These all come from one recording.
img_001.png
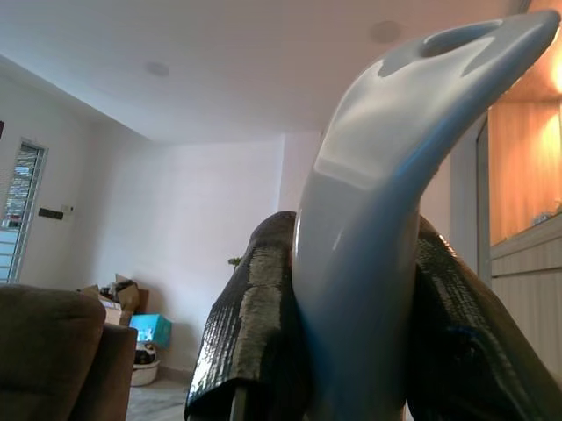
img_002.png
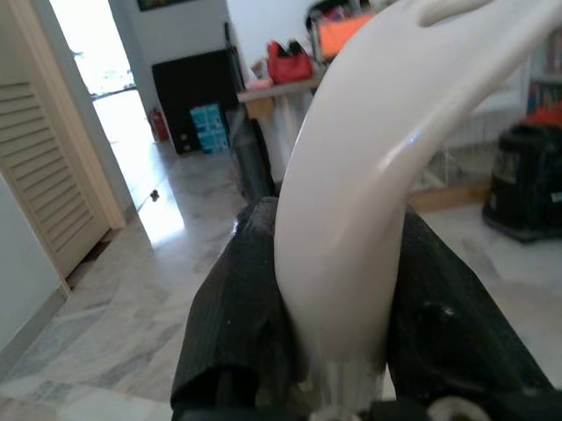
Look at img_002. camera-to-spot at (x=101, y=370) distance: 1.169 m
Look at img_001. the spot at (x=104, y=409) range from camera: 0.880 m
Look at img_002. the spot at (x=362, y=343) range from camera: 0.066 m
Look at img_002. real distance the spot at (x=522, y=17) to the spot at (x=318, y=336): 0.076 m
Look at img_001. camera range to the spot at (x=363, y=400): 0.061 m
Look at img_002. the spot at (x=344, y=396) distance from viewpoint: 0.071 m
